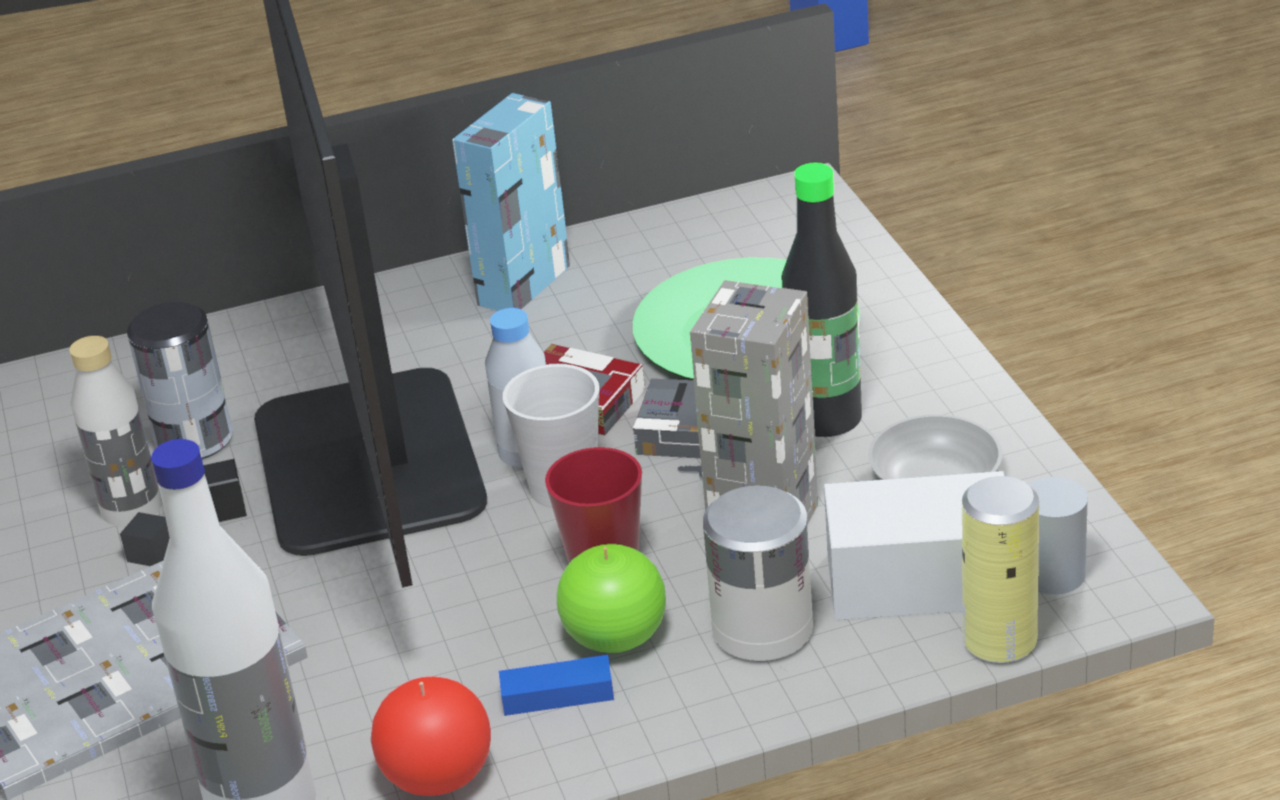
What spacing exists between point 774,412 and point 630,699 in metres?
0.233

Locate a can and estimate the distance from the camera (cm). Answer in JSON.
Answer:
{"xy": [758, 572], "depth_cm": 165.2}

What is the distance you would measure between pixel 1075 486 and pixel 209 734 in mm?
647

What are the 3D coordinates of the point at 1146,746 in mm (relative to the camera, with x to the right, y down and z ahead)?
(532, 364, 2470)

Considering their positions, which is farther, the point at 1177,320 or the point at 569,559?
the point at 1177,320

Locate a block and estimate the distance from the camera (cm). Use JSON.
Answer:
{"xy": [556, 685], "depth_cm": 167.5}

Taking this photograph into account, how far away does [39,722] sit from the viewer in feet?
5.576

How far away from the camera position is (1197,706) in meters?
2.513

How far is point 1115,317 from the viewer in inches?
123.18

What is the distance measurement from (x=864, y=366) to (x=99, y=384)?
2.082 ft

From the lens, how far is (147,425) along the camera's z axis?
2.020m

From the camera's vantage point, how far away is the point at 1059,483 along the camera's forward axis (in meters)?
1.728

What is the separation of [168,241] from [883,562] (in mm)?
768

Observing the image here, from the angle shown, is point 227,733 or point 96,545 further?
point 96,545

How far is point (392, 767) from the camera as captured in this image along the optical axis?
158.6 cm

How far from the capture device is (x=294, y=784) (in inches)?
62.71

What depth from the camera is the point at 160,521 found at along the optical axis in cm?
185.8

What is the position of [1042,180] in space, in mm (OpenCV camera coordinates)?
(588, -321, 3435)

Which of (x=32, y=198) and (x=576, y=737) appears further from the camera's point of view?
(x=32, y=198)
